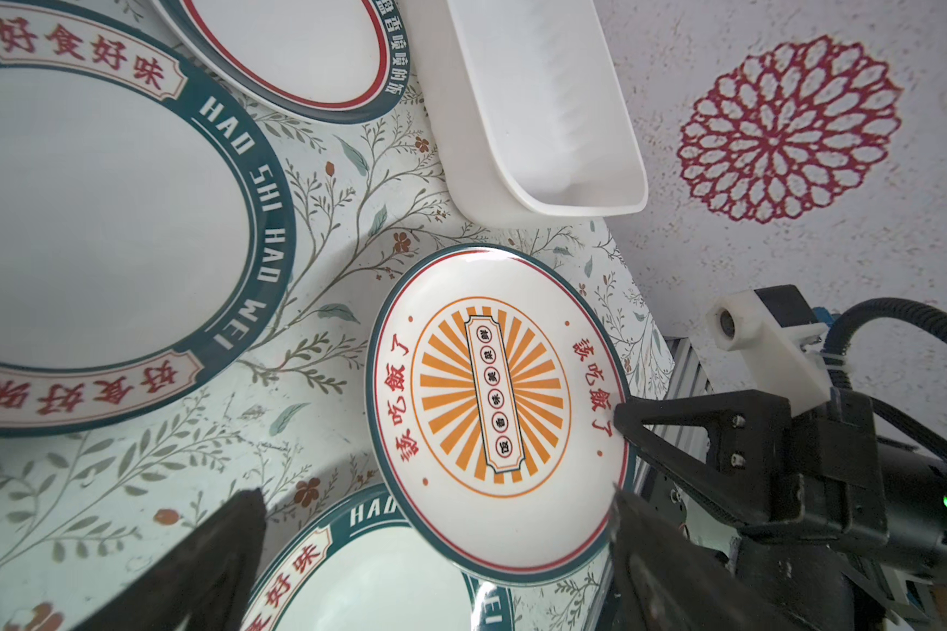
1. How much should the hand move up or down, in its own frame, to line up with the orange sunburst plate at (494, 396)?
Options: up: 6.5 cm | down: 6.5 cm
down: 6.5 cm
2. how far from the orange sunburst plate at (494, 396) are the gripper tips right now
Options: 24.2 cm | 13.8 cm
13.8 cm
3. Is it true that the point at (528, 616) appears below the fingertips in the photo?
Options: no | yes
yes
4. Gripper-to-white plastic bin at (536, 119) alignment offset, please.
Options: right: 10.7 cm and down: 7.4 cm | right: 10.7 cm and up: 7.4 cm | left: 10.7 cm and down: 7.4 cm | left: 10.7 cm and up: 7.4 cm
right: 10.7 cm and up: 7.4 cm
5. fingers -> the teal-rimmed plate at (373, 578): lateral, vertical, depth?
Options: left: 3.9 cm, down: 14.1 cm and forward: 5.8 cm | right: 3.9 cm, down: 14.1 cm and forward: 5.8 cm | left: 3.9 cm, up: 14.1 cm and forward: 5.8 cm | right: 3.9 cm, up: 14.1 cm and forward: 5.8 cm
left: 3.9 cm, down: 14.1 cm and forward: 5.8 cm
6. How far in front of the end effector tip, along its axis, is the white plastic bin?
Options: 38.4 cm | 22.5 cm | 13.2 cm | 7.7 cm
38.4 cm
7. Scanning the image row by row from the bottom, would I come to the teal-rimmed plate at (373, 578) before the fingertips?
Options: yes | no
yes
